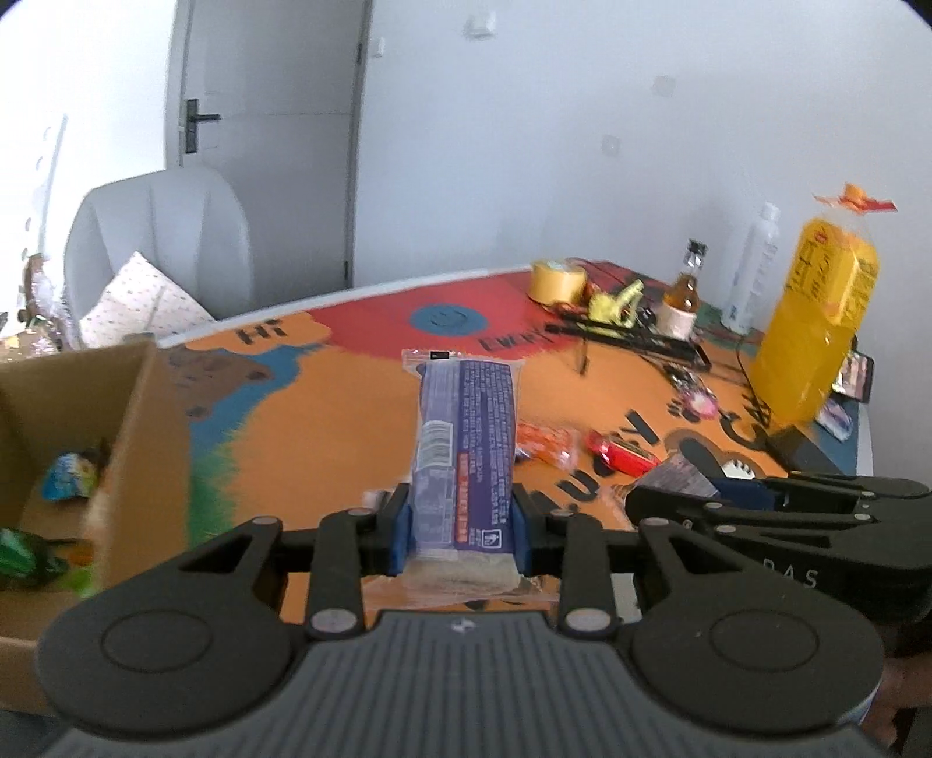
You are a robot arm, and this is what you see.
which direction does the small bottle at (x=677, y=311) need to be dragged to reach the cardboard box at (x=150, y=493), right or left?
1) right
2) left
Answer: 2)
Is the purple snack pack narrow enough for fingers limited to a 7.2 cm opening?
1) Yes
2) No
Answer: 1)
Estimate the width of the yellow tape roll: is it below 3 cm?
1) No
2) Yes
Answer: 1)
Is the yellow tape roll at a smaller or larger distance from the camera than the cardboard box at (x=150, y=493)? Choose closer or farther.
1) closer
2) farther
Answer: 2)
The small bottle is the destination. Which way should the purple snack pack be pushed: left or right?
1) left
2) right
Answer: 2)
Tell me whether the small bottle has to head closer to the camera or farther from the camera to reach the cardboard box at (x=150, y=493).
1) farther
2) closer
Answer: 2)
Tell me whether the yellow tape roll is left or right of the cardboard box at (x=150, y=493) in the image.
1) left
2) right
Answer: 2)
